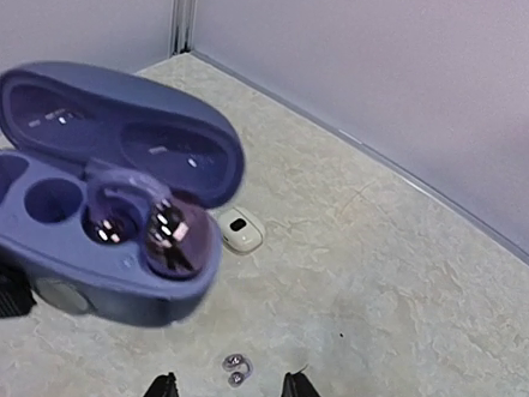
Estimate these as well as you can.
Rotating the image by a full turn, which half holds the case located at (70, 116), left or right? Left
Should someone behind the camera, looking the same way, grab the silvery-purple clip-shaped earbud located at (173, 236) with their right or left hand to avoid reaching across their body? Left
